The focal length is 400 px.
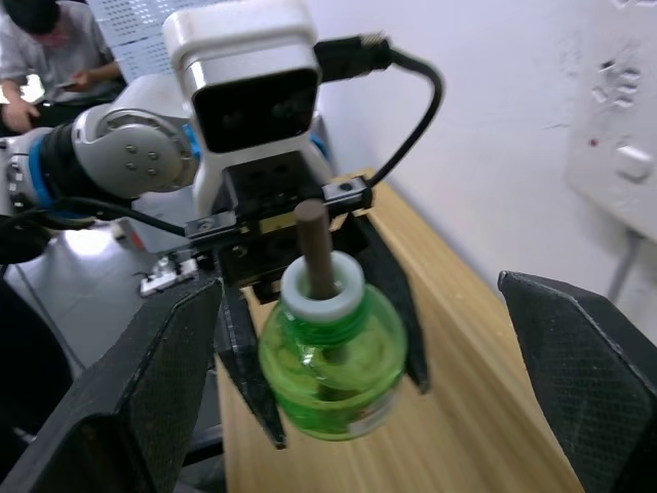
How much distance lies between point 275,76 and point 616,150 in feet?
0.642

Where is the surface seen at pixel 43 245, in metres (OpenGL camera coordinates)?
(-0.210, -0.001, -0.295)

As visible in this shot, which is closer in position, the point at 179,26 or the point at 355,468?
the point at 179,26

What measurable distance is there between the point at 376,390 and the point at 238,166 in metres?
0.101

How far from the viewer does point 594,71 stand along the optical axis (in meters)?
0.214

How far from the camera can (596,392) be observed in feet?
0.220

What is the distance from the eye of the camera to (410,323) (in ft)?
0.484

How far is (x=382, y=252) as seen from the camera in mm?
169

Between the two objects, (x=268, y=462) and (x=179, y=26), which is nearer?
(x=179, y=26)

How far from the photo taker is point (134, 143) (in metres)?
0.237

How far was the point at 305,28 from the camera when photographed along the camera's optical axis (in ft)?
0.419

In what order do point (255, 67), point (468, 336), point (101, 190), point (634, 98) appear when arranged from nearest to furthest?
point (255, 67) < point (634, 98) < point (101, 190) < point (468, 336)

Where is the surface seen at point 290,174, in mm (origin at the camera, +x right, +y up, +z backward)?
(-16, 29, -167)

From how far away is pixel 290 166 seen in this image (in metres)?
0.168

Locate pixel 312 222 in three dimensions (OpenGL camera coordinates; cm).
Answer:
(-0.4, 0.5, -9.6)

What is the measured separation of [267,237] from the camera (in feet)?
0.549

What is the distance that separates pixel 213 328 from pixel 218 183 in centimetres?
8.9

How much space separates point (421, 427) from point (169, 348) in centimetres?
31.9

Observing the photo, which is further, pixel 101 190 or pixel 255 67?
pixel 101 190

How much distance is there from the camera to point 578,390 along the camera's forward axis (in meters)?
0.072

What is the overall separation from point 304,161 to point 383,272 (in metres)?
0.058

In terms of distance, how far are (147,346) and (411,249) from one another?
0.480m

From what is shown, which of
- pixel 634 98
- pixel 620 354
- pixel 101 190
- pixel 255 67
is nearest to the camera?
pixel 620 354
